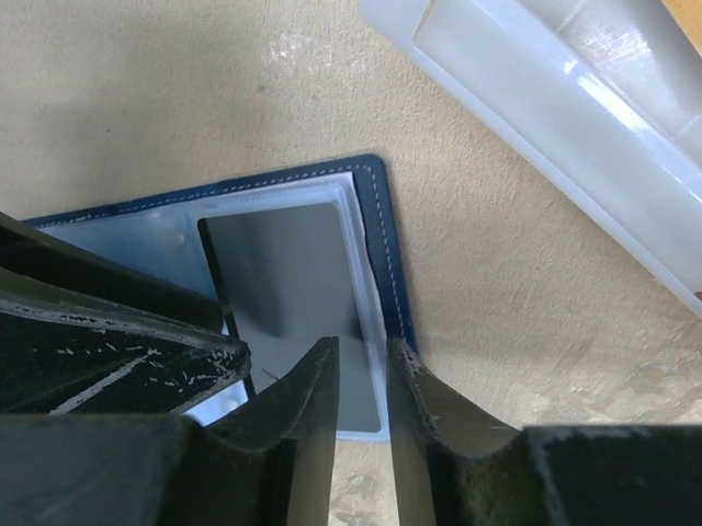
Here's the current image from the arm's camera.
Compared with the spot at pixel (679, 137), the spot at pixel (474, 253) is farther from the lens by 0.029 m.
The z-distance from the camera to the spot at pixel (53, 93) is 0.171 m.
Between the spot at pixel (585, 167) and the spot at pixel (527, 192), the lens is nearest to the spot at pixel (585, 167).
